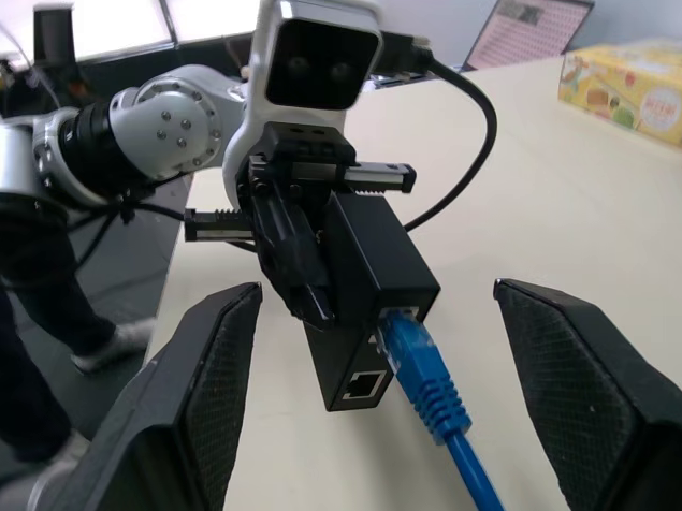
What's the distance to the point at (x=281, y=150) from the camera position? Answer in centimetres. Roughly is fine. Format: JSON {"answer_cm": 16}
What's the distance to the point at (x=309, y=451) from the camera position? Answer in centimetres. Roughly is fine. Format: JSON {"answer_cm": 22}
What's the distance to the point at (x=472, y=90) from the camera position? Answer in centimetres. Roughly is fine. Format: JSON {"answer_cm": 20}
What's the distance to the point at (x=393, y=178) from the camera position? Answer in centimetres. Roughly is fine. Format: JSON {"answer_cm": 19}
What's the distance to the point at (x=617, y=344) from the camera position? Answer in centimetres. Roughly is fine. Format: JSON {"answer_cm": 7}
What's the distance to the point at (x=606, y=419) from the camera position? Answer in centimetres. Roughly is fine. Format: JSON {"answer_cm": 6}
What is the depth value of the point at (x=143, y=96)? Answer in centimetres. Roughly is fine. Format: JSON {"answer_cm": 24}
